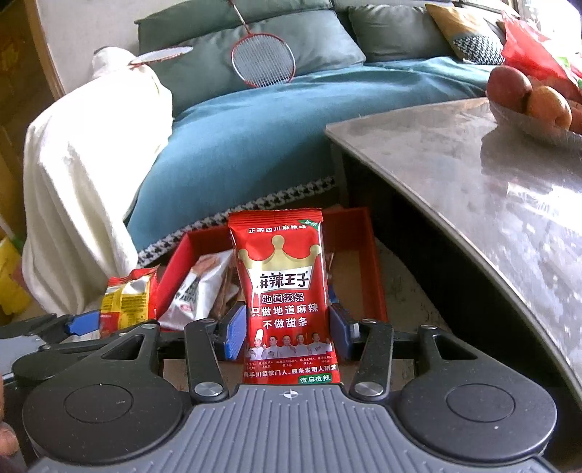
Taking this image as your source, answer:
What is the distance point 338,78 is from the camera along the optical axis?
63.0 centimetres

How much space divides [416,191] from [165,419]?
25.5 centimetres

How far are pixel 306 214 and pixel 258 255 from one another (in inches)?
1.39

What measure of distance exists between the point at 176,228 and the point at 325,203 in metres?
0.26

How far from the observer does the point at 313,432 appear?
1.76 inches

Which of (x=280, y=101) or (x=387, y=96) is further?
(x=280, y=101)

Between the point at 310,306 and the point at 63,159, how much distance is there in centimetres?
41.7

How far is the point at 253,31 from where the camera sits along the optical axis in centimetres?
73.3

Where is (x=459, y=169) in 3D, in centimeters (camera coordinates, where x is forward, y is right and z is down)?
(24.7, 18.6, -8.4)

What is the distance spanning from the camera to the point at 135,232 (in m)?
0.39

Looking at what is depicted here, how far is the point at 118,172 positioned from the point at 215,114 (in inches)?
14.00

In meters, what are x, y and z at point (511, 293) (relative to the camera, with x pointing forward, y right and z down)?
(0.138, 0.152, 0.033)

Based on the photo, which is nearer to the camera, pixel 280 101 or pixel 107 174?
pixel 107 174

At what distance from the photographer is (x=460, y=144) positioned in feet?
0.94

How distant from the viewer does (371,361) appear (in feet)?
0.23

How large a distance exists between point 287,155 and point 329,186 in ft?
0.31

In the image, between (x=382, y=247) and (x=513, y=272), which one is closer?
(x=513, y=272)

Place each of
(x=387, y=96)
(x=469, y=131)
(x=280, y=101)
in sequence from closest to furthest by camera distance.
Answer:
(x=469, y=131) → (x=387, y=96) → (x=280, y=101)

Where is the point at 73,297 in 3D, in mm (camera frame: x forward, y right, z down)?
(438, -460, 108)

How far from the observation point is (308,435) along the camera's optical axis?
0.144 ft

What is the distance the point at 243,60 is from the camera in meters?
0.73

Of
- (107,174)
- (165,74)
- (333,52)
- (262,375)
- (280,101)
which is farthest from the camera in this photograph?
(333,52)

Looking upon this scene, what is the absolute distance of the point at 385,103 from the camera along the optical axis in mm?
427
